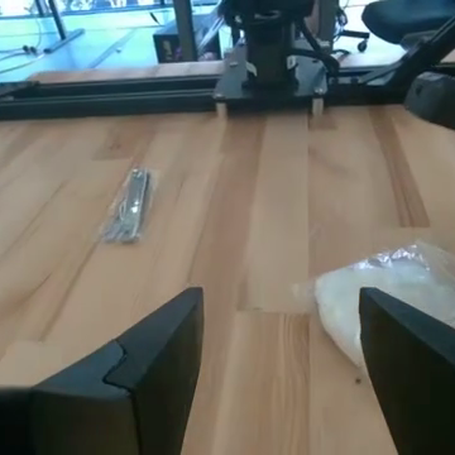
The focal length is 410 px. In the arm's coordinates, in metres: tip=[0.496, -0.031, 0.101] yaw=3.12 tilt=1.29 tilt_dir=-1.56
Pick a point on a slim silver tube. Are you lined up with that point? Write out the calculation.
Slim silver tube: pixel (128, 206)
Where the gripper would land if lowered vertically: below the picture
Error right in the picture ≈ -0.121 m
Error up in the picture ≈ 0.205 m
Picture right, in the arm's axes = (cos(yaw), sin(yaw)) = (cos(3.12), sin(3.12)) = (-1.000, 0.022)
Picture up, in the arm's axes = (-sin(yaw), cos(yaw)) = (-0.022, -1.000)
Move = error right · picture right + error up · picture up = -0.121 · (-1.000, 0.022) + 0.205 · (-0.022, -1.000) = (0.116, -0.208) m
New position = tip + move = (0.496, -0.031) + (0.116, -0.208) = (0.612, -0.239) m
Length of the move = √(0.116² + (-0.208)²) = 0.238 m
Lined up (within 0.02 m)? 0.238 ≥ 0.02, so no
